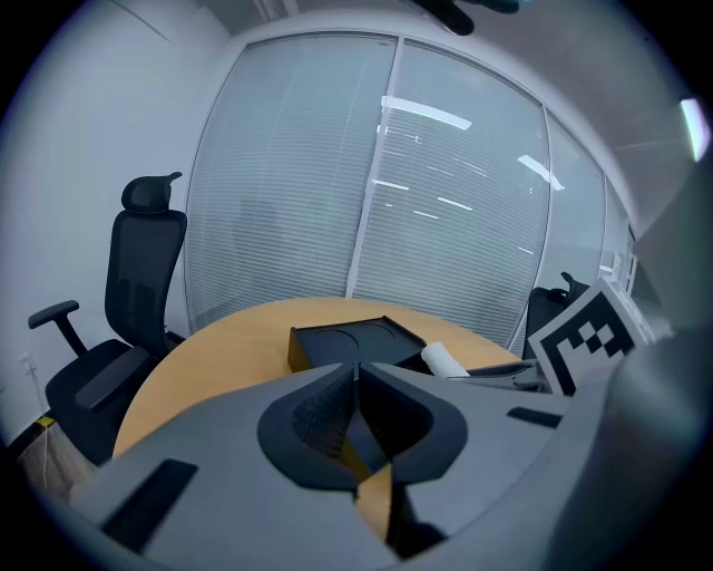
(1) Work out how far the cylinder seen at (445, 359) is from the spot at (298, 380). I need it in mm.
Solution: 182 millimeters.
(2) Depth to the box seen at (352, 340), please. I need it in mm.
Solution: 298 millimeters.
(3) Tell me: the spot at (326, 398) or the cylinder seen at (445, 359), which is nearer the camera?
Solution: The spot at (326, 398).
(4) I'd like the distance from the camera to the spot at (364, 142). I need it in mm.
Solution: 613 millimeters.
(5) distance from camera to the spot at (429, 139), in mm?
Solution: 592 millimeters.
